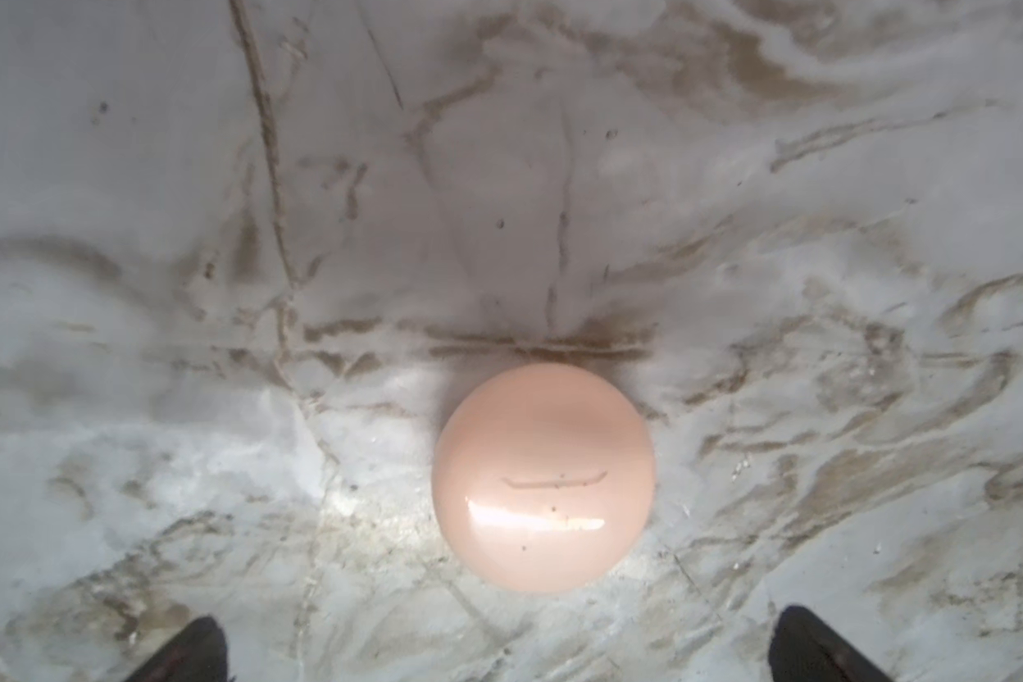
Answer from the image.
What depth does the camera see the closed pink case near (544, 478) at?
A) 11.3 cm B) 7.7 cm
A)
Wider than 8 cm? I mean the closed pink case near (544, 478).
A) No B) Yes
A)
